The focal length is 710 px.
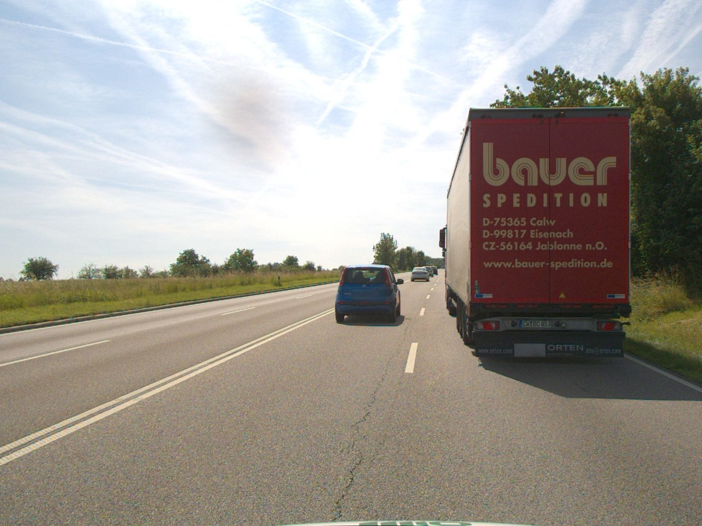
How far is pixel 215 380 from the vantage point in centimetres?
976

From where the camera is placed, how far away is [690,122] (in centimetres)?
2184

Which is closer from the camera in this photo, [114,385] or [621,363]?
[114,385]

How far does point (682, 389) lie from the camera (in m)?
8.80

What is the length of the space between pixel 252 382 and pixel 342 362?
2171 mm

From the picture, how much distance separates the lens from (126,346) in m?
14.1

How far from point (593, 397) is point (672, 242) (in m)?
13.9

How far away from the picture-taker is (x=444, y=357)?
476 inches

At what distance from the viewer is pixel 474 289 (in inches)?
428

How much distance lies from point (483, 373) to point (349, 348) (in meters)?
3.64

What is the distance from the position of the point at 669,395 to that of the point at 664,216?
1435cm

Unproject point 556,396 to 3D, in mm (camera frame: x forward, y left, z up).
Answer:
(8476, -2475, -1537)

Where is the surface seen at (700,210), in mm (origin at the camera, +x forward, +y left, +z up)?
(19880, -9981, 1429)

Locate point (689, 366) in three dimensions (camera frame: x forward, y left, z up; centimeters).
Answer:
(1061, -515, -150)

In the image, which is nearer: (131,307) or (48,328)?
(48,328)

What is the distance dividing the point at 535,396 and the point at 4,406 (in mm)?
6148

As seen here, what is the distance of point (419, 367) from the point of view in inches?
426

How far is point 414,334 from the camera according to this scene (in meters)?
16.2

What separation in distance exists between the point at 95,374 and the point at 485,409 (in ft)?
19.3

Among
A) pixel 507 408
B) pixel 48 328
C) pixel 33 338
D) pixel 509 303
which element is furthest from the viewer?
pixel 48 328

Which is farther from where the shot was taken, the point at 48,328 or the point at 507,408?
the point at 48,328

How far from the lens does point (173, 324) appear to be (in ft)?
64.8

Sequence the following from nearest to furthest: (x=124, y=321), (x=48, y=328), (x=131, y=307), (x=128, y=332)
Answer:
(x=128, y=332)
(x=48, y=328)
(x=124, y=321)
(x=131, y=307)
